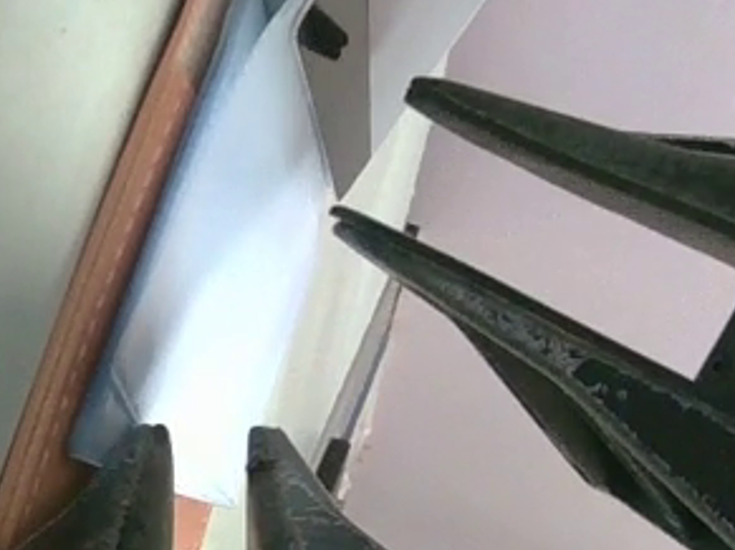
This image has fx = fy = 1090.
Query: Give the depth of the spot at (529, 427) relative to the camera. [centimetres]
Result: It's roughly 76.8 cm from the lens.
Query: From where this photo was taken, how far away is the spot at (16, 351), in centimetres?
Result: I'd estimate 10.4 cm.
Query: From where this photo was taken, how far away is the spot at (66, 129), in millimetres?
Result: About 101 mm.
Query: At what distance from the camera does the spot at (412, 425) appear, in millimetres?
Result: It's about 788 mm away.
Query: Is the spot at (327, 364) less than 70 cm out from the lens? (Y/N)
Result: Y.
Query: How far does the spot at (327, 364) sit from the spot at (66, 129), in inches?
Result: 12.8 in or so.
